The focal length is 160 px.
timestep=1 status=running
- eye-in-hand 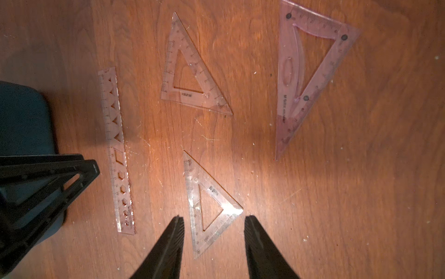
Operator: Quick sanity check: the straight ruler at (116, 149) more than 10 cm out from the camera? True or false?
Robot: True.
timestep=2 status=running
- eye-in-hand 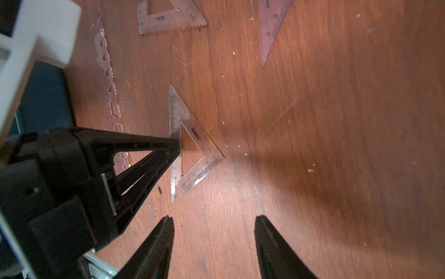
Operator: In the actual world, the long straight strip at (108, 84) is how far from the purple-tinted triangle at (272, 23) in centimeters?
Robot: Approx. 20.1 cm.
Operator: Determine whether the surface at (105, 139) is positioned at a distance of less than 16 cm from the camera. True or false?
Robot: True.
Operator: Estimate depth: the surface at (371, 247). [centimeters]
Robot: Approx. 9.3 cm.
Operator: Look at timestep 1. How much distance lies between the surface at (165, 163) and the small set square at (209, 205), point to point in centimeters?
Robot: Approx. 6.8 cm.
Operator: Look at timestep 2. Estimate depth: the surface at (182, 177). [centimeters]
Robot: Approx. 15.9 cm.
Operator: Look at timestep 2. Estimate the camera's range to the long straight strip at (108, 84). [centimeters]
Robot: Approx. 20.0 cm.
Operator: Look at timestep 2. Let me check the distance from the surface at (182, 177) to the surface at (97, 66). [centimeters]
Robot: Approx. 18.4 cm.
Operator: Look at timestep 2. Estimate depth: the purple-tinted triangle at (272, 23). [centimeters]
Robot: Approx. 10.1 cm.
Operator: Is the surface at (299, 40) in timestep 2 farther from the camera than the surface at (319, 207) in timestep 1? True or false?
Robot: False.
